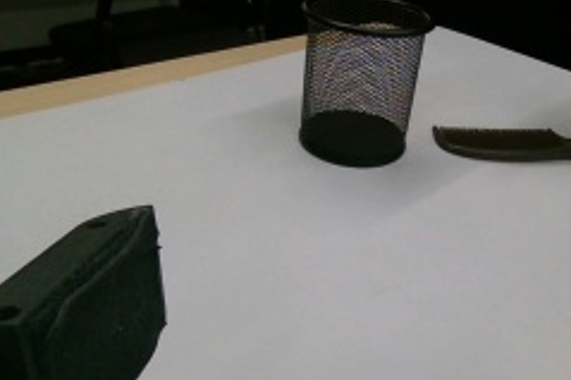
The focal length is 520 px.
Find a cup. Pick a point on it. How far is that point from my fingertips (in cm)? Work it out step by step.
Where the fingertips would meet: at (398, 261), depth ≈ 11.2 cm
Cup: at (366, 130), depth ≈ 36.0 cm
Forward = object depth - fingertip depth = 36.0 - 11.2 = 24.8 cm
Right of the fingertips ≈ 0.2 cm
Down from the fingertips ≈ -7.7 cm
Distance = √(forward² + right² + down²) = √(24.8² + 0.2² + (-7.7)²) = 26.0 cm
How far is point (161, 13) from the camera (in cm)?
132.5
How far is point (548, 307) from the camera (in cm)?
27.9
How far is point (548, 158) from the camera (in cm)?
41.8
